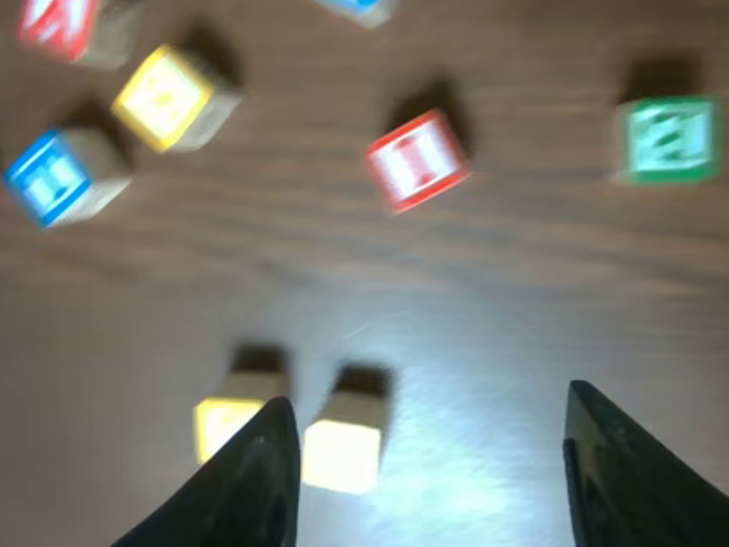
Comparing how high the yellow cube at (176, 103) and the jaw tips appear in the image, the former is higher.
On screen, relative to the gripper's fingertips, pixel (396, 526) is lower.
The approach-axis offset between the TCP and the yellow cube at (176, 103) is 0.157 metres.
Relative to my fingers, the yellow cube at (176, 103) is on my left.
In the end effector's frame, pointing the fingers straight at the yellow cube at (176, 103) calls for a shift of 0.099 metres left and 0.024 metres up.
